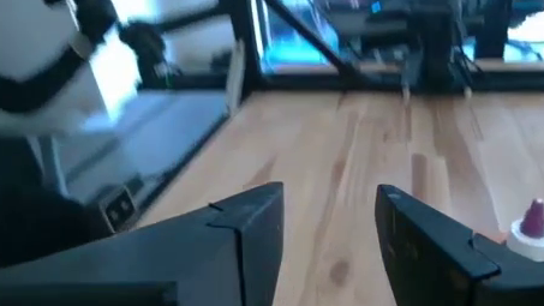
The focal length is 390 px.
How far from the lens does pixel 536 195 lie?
1.397 ft

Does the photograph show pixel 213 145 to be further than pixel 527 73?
No

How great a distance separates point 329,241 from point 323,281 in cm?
5.3

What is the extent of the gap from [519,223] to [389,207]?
22.9 cm

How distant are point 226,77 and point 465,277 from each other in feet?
2.684

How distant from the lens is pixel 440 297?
6.9cm

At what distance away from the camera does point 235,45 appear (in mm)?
761

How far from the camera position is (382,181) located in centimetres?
48.9

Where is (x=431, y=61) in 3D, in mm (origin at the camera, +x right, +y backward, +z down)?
(287, -674, -164)

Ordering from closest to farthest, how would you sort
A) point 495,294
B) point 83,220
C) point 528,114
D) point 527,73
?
point 495,294 → point 83,220 → point 528,114 → point 527,73

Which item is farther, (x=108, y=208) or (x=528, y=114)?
(x=528, y=114)

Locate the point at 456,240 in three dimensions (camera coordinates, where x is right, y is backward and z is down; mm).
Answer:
(34, -70, 16)

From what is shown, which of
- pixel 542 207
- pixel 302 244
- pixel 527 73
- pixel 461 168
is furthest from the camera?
pixel 527 73

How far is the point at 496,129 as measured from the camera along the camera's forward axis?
0.559 metres

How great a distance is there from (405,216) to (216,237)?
1.62 inches

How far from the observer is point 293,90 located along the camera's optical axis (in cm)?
79.0

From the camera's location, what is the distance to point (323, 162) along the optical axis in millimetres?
546

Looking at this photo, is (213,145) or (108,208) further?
(213,145)

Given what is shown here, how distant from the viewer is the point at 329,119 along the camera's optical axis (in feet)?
2.161

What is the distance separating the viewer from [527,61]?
73.8 centimetres

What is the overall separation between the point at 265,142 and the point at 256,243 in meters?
0.548

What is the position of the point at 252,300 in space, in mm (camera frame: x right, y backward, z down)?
(-3, -71, 26)

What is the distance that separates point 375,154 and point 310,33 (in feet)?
0.987
